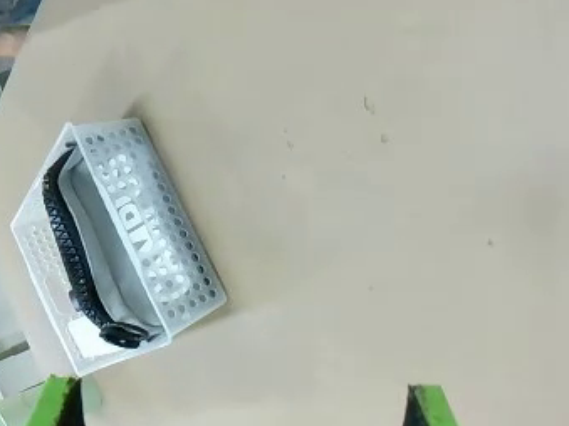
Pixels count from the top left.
how far point 108,151 from point 459,358
1: 0.558 m
2: 0.164 m
3: 0.302 m
3: 0.302 m
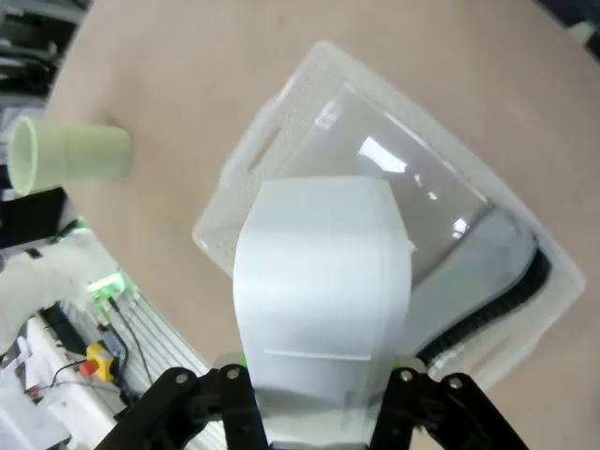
how far point 400,164 from point 121,397
1: 0.526 m
2: 1.006 m
3: 0.275 m
2: 1.006 m
